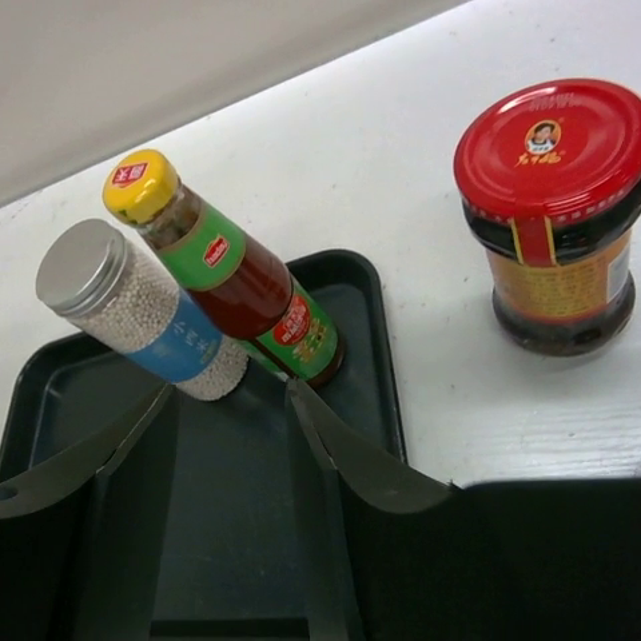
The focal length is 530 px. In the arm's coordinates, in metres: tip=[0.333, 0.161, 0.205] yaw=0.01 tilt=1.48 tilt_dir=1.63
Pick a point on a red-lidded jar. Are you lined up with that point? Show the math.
Red-lidded jar: at (553, 174)
Spot straight below the gripper: (415, 526)
Error right in the image ≈ 0.105 m
Error up in the image ≈ 0.081 m
Image right, in the arm's axes = (cos(yaw), sin(yaw)) = (cos(0.01), sin(0.01)) = (1.000, 0.010)
Image up, in the arm's axes = (-sin(yaw), cos(yaw)) = (-0.010, 1.000)
Move = error right × image right + error up × image up = 0.105 × (1.000, 0.010) + 0.081 × (-0.010, 1.000) = (0.104, 0.082) m
Target = tip + move = (0.333, 0.161) + (0.104, 0.082) = (0.437, 0.243) m
Distance to move = √(0.104² + 0.082²) = 0.132 m
Lined up (within 0.02 m)? 0.132 ≥ 0.02, so no
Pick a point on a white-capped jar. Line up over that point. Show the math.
White-capped jar: at (107, 287)
Spot straight below the gripper: (415, 526)
Error right in the image ≈ -0.104 m
Error up in the image ≈ 0.108 m
Image right, in the arm's axes = (cos(yaw), sin(yaw)) = (cos(0.01), sin(0.01)) = (1.000, 0.010)
Image up, in the arm's axes = (-sin(yaw), cos(yaw)) = (-0.010, 1.000)
Move = error right × image right + error up × image up = -0.104 × (1.000, 0.010) + 0.108 × (-0.010, 1.000) = (-0.105, 0.107) m
Target = tip + move = (0.333, 0.161) + (-0.105, 0.107) = (0.228, 0.268) m
Distance to move = √((-0.105)² + 0.107²) = 0.150 m
Lined up before moving (within 0.02 m)? 0.150 ≥ 0.02, so no
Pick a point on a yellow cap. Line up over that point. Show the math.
Yellow cap: at (140, 187)
Spot straight below the gripper: (415, 526)
Error right in the image ≈ -0.039 m
Error up in the image ≈ 0.100 m
Image right, in the arm's axes = (cos(yaw), sin(yaw)) = (cos(0.01), sin(0.01)) = (1.000, 0.010)
Image up, in the arm's axes = (-sin(yaw), cos(yaw)) = (-0.010, 1.000)
Move = error right × image right + error up × image up = -0.039 × (1.000, 0.010) + 0.100 × (-0.010, 1.000) = (-0.040, 0.100) m
Target = tip + move = (0.333, 0.161) + (-0.040, 0.100) = (0.293, 0.261) m
Distance to move = √((-0.040)² + 0.100²) = 0.108 m
Lined up before moving (within 0.02 m)? 0.108 ≥ 0.02, so no
